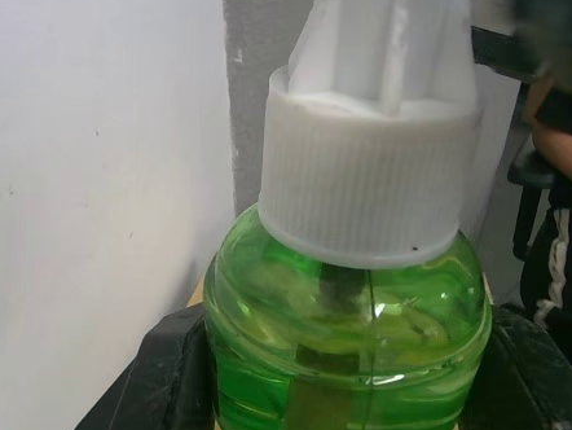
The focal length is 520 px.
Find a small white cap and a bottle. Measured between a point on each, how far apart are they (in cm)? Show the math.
Small white cap: pixel (370, 145), depth ≈ 5.7 cm
Bottle: pixel (347, 307), depth ≈ 6.5 cm
Offset across the image ≈ 1.8 cm
Depth offset = 6.5 - 5.7 = 0.8 cm
Distance = √(offset across the image² + depth offset²) = √(1.8² + 0.8²) = 2.0 cm
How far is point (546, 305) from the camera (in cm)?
94.6
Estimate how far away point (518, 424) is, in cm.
6.7
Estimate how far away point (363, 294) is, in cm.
6.5
